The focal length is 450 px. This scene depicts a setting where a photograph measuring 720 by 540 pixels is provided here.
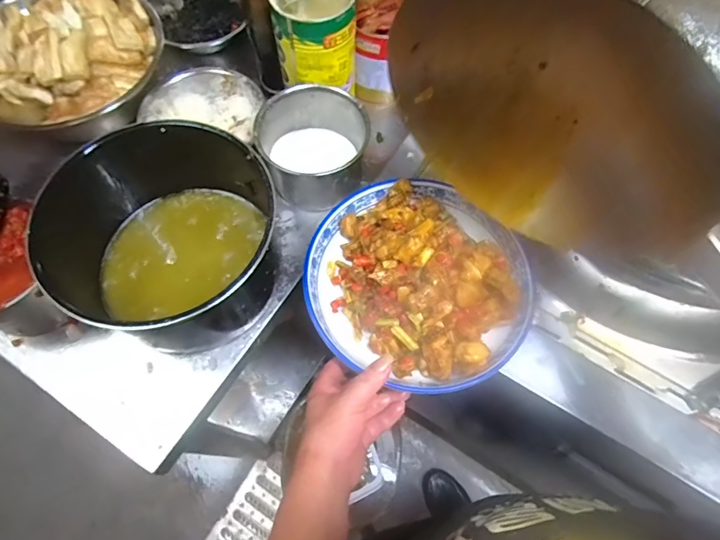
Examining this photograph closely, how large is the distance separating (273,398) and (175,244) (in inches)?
25.47

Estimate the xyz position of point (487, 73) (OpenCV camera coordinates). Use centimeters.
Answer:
(10.9, -16.7, 38.3)

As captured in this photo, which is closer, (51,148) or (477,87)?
(477,87)

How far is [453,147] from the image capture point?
445 millimetres

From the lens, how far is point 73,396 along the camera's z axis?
0.501 meters

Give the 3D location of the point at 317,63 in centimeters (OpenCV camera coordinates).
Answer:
(-5.1, -24.6, 53.7)

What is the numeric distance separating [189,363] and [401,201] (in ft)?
1.038

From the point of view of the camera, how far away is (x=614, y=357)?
1.885ft

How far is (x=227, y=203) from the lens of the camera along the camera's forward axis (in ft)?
1.896

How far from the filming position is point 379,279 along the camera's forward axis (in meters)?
0.476

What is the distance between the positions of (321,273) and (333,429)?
0.189 metres

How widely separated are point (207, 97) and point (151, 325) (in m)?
0.384

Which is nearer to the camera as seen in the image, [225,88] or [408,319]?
[408,319]

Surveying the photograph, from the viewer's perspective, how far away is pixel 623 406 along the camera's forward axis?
500mm

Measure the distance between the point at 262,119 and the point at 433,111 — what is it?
227mm

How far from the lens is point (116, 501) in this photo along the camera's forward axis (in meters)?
1.115

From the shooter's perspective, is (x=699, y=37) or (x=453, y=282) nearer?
(x=453, y=282)

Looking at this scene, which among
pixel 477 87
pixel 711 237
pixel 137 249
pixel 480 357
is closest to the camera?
pixel 711 237

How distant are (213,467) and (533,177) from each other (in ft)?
3.642

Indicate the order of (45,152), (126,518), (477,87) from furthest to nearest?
(126,518), (45,152), (477,87)

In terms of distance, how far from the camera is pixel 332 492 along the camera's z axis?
37.7cm

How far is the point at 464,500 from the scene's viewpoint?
111.8 centimetres

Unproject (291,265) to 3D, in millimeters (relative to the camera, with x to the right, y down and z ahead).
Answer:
(-87, -6, 573)
